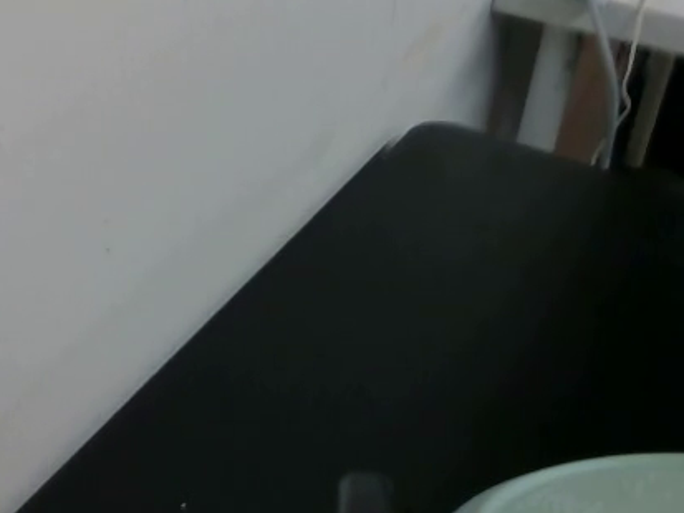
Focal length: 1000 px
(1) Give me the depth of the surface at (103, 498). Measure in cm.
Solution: 41.7 cm
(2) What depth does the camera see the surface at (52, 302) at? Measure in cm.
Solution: 40.2 cm
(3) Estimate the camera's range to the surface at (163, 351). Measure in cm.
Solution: 49.4 cm
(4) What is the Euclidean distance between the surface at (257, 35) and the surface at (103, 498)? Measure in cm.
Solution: 22.7 cm
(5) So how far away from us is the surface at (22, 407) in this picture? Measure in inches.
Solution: 16.0 in
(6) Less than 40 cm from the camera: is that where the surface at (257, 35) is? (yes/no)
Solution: No
